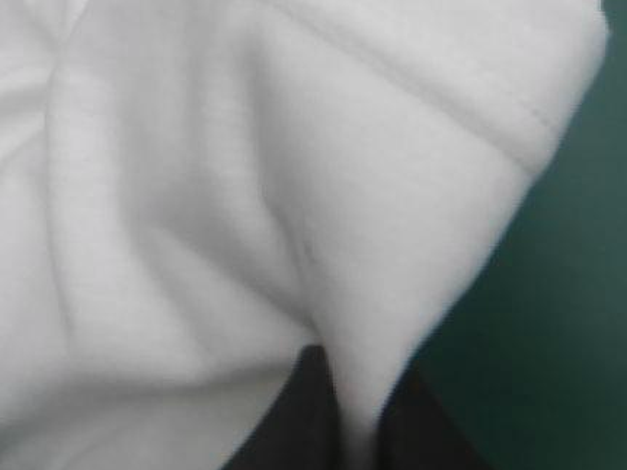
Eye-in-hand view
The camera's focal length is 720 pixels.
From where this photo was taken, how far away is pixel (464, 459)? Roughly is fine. around 9 centimeters
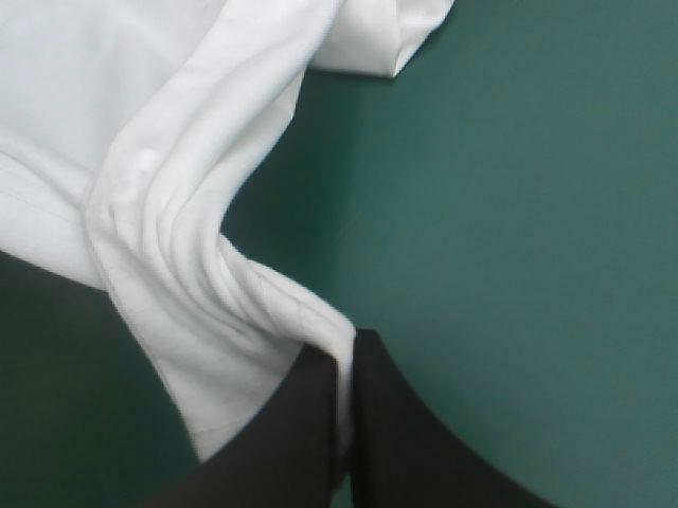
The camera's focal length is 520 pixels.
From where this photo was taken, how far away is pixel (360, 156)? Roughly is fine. around 28 centimeters
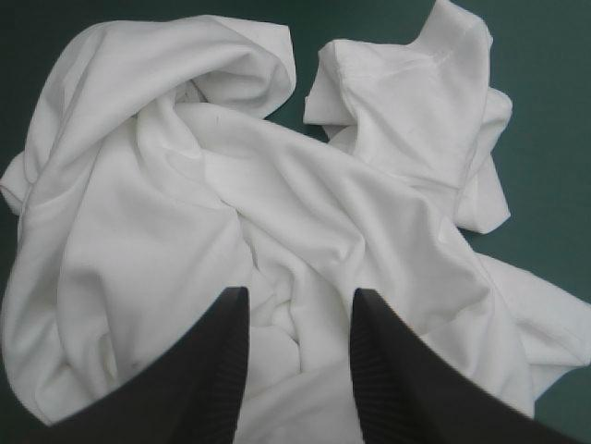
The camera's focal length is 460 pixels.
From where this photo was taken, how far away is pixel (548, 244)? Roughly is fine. around 23 centimeters
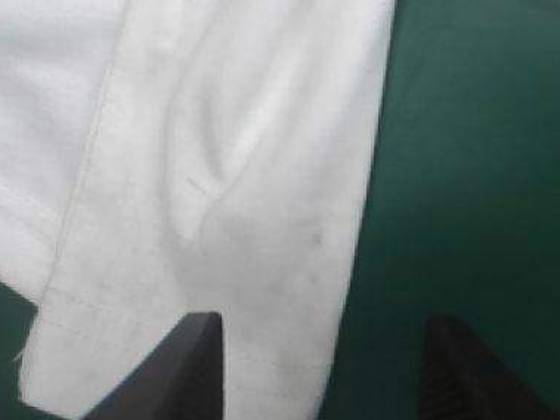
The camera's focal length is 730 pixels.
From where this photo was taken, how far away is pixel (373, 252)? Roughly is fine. around 15 centimeters
